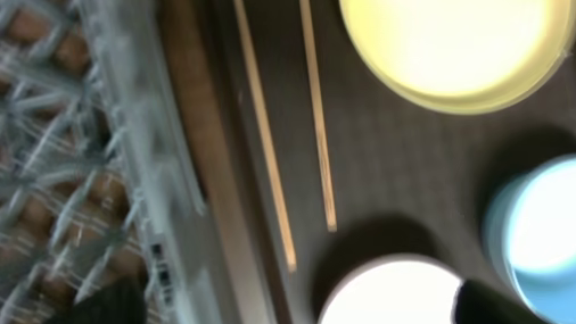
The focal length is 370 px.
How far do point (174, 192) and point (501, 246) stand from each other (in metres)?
0.226

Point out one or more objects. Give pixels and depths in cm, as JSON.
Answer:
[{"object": "white bowl", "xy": [389, 316], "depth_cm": 28.2}]

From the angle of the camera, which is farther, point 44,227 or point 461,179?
point 461,179

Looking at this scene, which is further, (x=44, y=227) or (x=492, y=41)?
(x=492, y=41)

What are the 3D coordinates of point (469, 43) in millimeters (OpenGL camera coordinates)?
(144, 94, -290)

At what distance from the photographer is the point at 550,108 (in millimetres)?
296

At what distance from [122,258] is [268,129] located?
14.2 centimetres

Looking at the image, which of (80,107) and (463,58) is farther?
(463,58)

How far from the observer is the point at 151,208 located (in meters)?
0.181

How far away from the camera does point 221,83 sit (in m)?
0.281

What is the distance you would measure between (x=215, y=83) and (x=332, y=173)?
11.2cm

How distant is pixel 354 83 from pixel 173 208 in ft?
0.539

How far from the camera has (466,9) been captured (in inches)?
11.45

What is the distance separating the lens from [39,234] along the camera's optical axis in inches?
10.32

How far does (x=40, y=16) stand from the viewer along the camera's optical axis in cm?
26.4

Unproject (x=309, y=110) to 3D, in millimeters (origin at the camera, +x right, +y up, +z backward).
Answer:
(16, 39, -285)

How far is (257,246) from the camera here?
0.281 meters

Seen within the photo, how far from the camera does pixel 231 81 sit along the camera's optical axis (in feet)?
0.923
